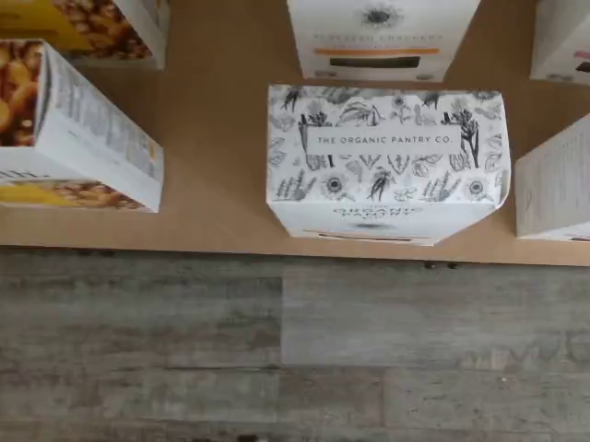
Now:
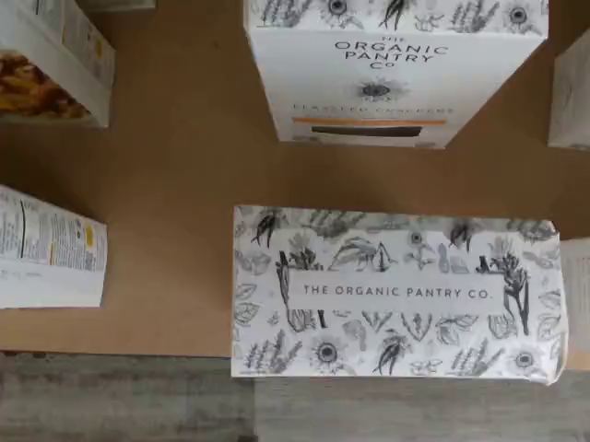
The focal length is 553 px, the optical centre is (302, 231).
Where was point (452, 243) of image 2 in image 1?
[424, 104]
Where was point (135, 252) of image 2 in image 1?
[186, 169]
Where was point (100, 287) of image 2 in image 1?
[159, 197]
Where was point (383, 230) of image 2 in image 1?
[376, 96]
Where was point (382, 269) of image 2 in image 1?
[374, 124]
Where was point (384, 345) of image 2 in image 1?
[375, 178]
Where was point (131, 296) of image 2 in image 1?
[183, 205]
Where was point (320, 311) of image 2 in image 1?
[329, 155]
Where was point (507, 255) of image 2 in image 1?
[463, 111]
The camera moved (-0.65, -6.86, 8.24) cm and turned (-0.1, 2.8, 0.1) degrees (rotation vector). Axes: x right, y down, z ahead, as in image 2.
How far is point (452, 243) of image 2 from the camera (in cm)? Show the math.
Same point in image 1: (424, 104)
Lens distortion: small
Corrected for the turn = (424, 104) rotated by (0.1, -2.8, -0.1) degrees = (396, 104)
Disparity in y = 104 - 243 = -139 px
Pixels from centre = 104 - 231 = -127 px
Depth = (focal length × move down - pixels from centre × move ahead) / disparity = (553 × (-6.86) - (-127) × 8.24) / (-139) = (-3793.58 - (-1046.48)) / (-139) = -2747.1 / (-139) = 19.8 cm
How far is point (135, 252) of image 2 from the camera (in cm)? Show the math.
Same point in image 1: (186, 169)
Lens distortion: small
Corrected for the turn = (186, 169) rotated by (0.1, -2.8, -0.1) degrees = (157, 168)
Disparity in y = 168 - 252 = -84 px
Pixels from centre = 168 - 231 = -63 px
Depth = (focal length × move down - pixels from centre × move ahead) / disparity = (553 × (-6.86) - (-63) × 8.24) / (-84) = (-3793.58 - (-519.12)) / (-84) = -3274.46 / (-84) = 39.0 cm
